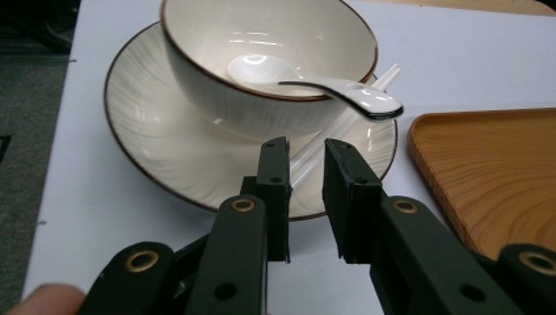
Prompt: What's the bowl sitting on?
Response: The bowl is sitting on a plate with a dark rim.

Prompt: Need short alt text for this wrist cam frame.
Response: Gripper reaching toward rimmed tableware

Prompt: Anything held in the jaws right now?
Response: The gripper doesn't appear to be holding anything; its jaws are open.

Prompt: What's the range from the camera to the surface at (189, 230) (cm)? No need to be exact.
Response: 15

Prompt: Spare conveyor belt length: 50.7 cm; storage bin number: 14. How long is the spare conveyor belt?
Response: The spare conveyor belt is 50.7 cm long.

